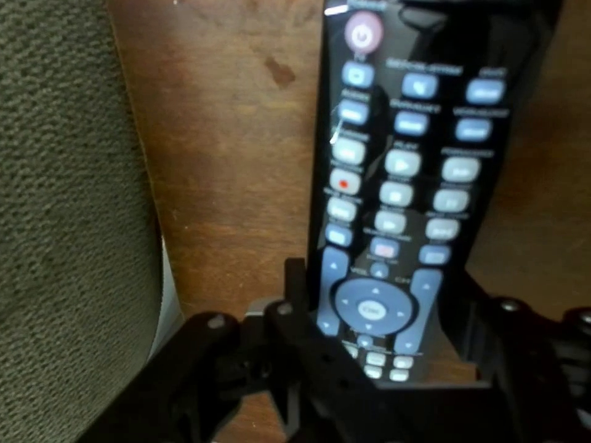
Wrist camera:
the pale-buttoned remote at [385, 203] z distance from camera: 119 millimetres
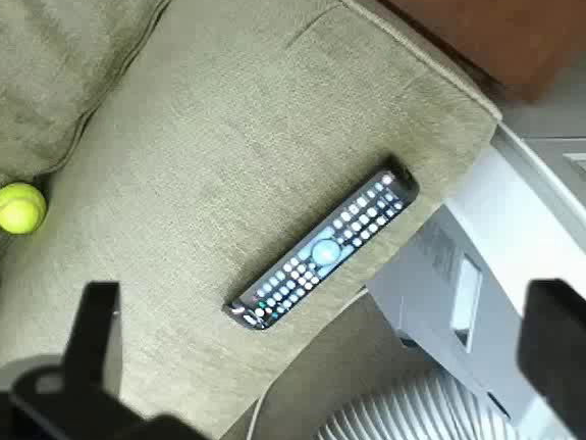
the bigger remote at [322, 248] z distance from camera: 692 millimetres
